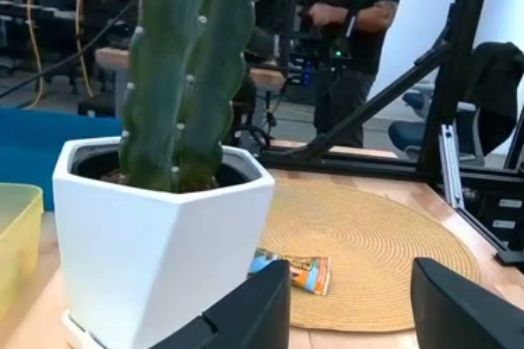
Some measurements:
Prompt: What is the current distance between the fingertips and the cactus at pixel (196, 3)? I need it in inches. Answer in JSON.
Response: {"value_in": 8.0}

